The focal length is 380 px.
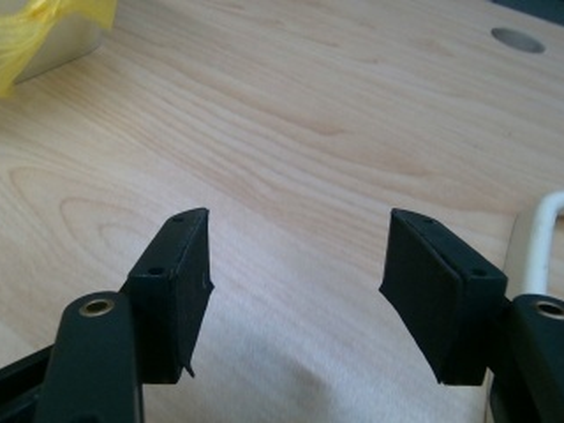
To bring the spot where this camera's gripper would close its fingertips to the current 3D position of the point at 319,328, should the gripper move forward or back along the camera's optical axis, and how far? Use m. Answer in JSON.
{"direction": "forward", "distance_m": 0.027}

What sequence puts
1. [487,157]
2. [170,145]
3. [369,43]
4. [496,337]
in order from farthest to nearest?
[369,43] → [487,157] → [170,145] → [496,337]

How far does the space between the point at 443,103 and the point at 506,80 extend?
82mm

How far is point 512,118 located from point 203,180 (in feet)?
0.71

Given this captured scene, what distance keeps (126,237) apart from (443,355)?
12.0 cm

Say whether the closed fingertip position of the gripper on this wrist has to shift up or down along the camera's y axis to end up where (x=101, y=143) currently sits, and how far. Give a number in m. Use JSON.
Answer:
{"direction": "up", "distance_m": 0.039}

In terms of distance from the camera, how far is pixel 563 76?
32.5cm

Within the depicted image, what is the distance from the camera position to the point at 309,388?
125mm

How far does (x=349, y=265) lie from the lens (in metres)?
0.16

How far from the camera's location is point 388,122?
23.5 centimetres

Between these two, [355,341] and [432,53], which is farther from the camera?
[432,53]

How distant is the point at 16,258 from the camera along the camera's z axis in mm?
135

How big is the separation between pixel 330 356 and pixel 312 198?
74 mm

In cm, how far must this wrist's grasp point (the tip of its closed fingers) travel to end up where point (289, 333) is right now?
4.4

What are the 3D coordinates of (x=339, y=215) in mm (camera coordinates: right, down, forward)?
(26, 2, 177)

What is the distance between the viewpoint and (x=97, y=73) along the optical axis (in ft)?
0.71

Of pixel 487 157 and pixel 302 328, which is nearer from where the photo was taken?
pixel 302 328

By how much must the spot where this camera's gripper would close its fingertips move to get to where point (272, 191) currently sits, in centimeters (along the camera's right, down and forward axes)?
(-0.9, -1.6, 6.7)

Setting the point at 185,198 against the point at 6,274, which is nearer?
the point at 6,274

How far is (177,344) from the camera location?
68 mm

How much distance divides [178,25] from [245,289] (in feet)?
0.71

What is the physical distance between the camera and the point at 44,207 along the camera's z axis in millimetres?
152

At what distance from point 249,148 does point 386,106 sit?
10.3cm

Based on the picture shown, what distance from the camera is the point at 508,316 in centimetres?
7.0

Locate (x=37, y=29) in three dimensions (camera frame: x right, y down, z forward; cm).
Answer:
(-11.3, -8.5, 17.2)

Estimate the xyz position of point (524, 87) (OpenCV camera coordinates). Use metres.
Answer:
(0.185, -0.095, 0.299)

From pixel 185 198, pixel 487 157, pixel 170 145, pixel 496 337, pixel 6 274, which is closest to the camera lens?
pixel 496 337
